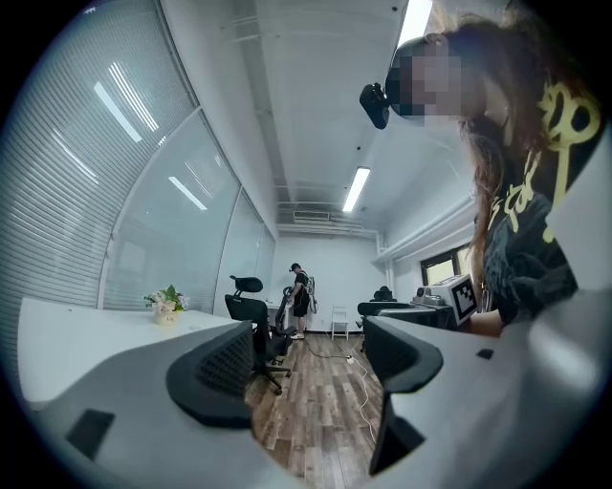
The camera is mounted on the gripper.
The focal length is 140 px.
Estimate the depth separation of the point at (312, 252) relative to the point at (190, 194).
(A) 1.58m (B) 2.85m
B
Which is the more faraway one, the point at (187, 198) or the point at (398, 179)?
(A) the point at (398, 179) (B) the point at (187, 198)
A
What's the depth to the point at (398, 159)?
(A) 3.71m (B) 2.12m
B
Distance between the point at (187, 198) and the point at (312, 252) please
(A) 0.70m (B) 6.63m (C) 3.13m (D) 1.48m
C
What's the z-distance of the point at (357, 236) from the camera?
(A) 17.51m (B) 1.90m (C) 3.98m (D) 8.35m
C
Give me the depth of the point at (400, 246).
(A) 0.65m (B) 2.60m (C) 1.30m
B
